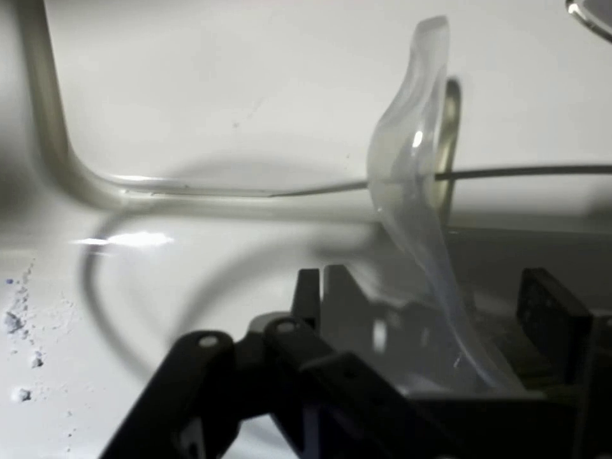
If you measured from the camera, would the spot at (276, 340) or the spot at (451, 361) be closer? spot at (276, 340)
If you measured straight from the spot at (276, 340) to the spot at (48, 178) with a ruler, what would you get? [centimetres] 13.8
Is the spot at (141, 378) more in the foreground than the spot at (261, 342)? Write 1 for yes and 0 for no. 0
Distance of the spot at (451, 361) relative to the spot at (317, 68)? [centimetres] 14.2
